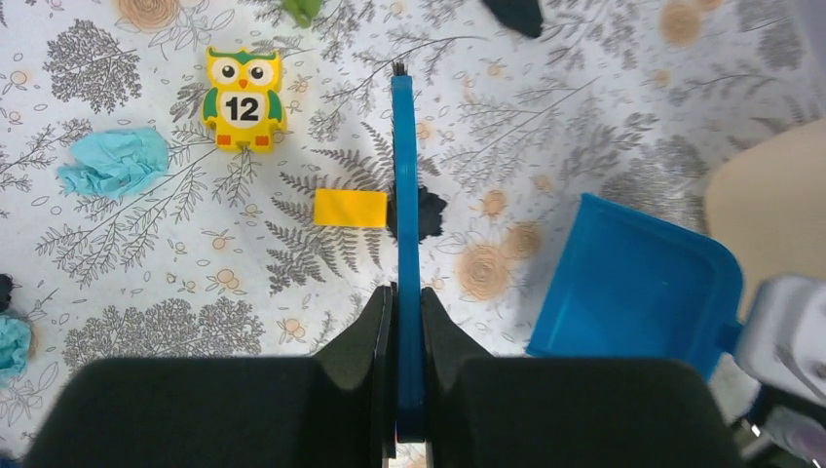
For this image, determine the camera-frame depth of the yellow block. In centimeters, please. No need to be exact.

29 cm.

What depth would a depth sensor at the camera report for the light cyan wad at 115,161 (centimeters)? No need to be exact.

27 cm.

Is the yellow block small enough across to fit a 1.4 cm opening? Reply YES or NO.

NO.

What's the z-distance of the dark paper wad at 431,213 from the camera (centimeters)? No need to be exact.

31 cm.

